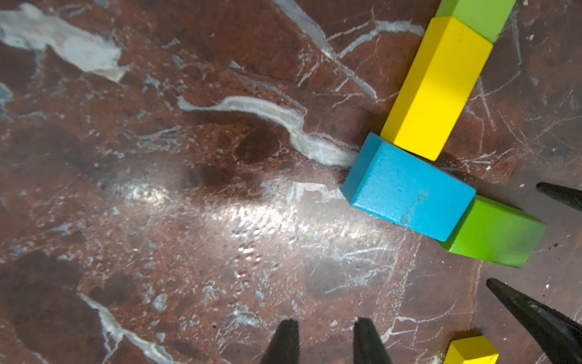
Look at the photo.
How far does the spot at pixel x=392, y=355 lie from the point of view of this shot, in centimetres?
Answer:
Roughly 19.0 centimetres.
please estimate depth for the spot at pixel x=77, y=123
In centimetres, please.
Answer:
It's roughly 10.9 centimetres from the lens.
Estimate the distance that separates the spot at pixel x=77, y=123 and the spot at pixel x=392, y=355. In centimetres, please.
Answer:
Roughly 20.2 centimetres.
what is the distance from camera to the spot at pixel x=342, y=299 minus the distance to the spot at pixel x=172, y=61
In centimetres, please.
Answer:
That's about 5.7 centimetres.
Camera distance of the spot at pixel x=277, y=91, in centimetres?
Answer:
11.5 centimetres.
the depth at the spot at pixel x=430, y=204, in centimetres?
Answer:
13.1 centimetres.
